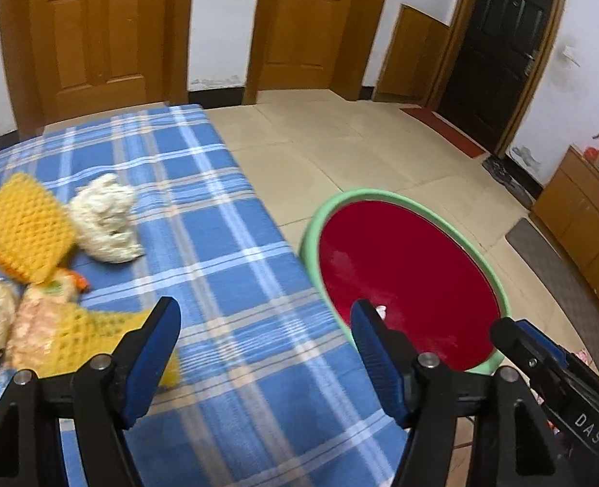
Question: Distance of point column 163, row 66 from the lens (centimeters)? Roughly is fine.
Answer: Around 135 centimeters.

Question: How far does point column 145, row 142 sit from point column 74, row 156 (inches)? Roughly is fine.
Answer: Around 3 inches.

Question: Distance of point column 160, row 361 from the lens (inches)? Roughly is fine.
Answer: Around 3 inches.

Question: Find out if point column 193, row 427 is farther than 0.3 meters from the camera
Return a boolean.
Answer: False

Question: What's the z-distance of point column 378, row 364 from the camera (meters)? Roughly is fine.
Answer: Around 0.09 meters.

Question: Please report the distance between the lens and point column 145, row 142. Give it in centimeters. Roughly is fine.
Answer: Around 29 centimeters.

